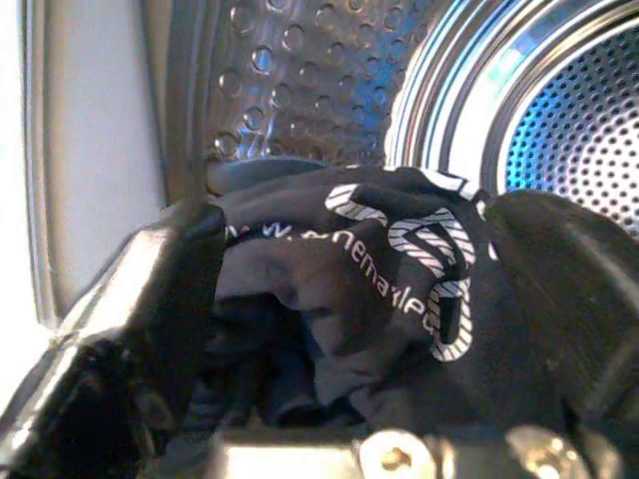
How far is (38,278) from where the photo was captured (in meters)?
0.21

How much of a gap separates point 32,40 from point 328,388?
21.1 centimetres

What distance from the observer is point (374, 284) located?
0.454ft

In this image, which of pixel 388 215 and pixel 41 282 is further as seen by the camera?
pixel 41 282

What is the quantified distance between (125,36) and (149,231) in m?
0.20

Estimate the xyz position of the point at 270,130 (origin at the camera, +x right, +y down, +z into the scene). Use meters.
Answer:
(-0.050, -0.104, 0.403)

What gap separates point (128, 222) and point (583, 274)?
23.7cm

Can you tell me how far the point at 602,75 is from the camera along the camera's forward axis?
1.529 ft

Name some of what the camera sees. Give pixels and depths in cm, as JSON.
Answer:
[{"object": "printed cloth", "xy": [398, 268], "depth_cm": 14.6}, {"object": "washing machine drum", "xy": [558, 140], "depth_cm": 50.3}]

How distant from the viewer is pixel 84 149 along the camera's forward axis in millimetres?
220

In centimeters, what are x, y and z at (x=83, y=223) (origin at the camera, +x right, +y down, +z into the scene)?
(-13.2, -0.6, 22.3)

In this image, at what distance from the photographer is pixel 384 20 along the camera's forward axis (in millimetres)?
443

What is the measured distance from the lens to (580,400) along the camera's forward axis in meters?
0.07

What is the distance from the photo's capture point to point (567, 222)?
0.07 metres

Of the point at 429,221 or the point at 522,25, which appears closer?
the point at 429,221

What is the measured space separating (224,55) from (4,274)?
21.2 cm

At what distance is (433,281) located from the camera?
143 millimetres

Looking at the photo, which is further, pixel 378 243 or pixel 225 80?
pixel 225 80
